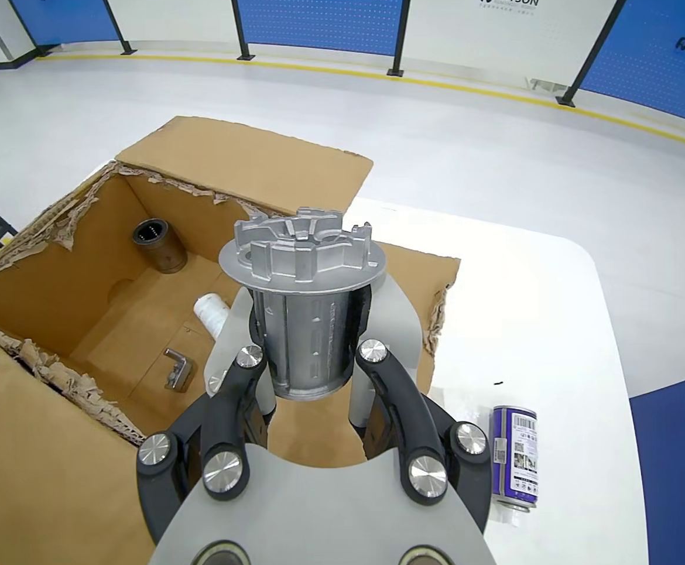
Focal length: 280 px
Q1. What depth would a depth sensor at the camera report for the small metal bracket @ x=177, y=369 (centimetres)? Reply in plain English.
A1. The camera sees the small metal bracket @ x=177, y=369 at a depth of 33.8 cm.

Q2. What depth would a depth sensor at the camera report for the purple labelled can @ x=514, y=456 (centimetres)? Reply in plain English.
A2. The camera sees the purple labelled can @ x=514, y=456 at a depth of 28.1 cm.

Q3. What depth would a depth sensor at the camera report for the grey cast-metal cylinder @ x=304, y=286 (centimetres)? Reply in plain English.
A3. The camera sees the grey cast-metal cylinder @ x=304, y=286 at a depth of 8.5 cm.

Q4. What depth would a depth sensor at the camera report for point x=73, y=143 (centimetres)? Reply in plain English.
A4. The camera sees point x=73, y=143 at a depth of 182.1 cm.

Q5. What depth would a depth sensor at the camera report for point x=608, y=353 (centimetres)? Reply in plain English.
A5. The camera sees point x=608, y=353 at a depth of 38.6 cm.

